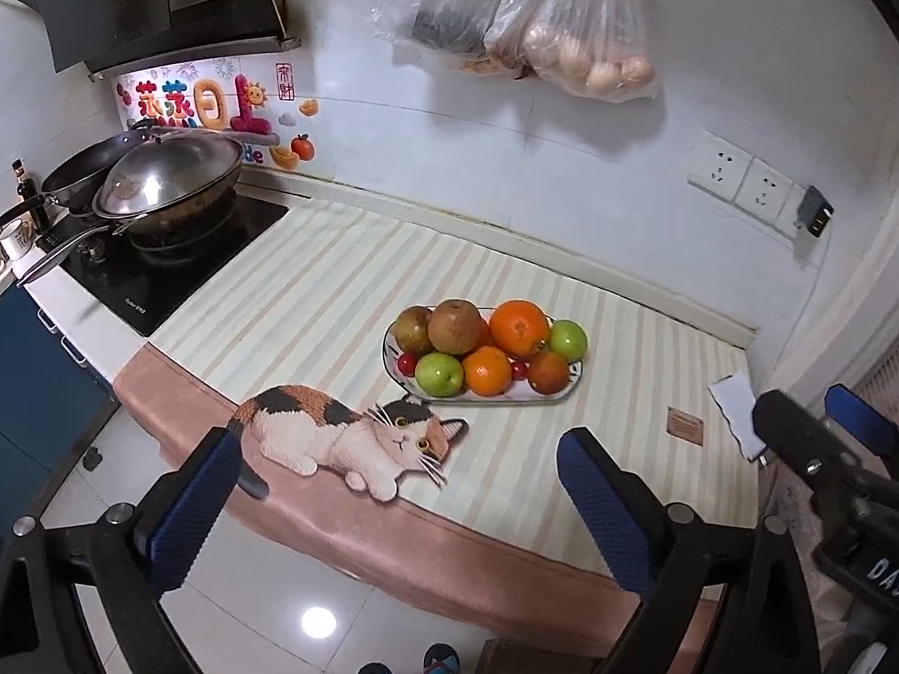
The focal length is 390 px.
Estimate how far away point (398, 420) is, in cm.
47.6
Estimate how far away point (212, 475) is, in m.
0.091
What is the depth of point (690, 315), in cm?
57.9
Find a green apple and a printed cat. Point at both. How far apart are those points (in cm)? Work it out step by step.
Green apple: pixel (438, 371), depth ~ 45.5 cm
Printed cat: pixel (303, 429), depth ~ 46.5 cm
Offset across the image ~ 18.1 cm
Depth offset = 46.5 - 45.5 = 1.0 cm
Straight-line distance = sqrt(offset across the image**2 + depth offset**2) = sqrt(18.1**2 + 1.0**2) = 18.1 cm
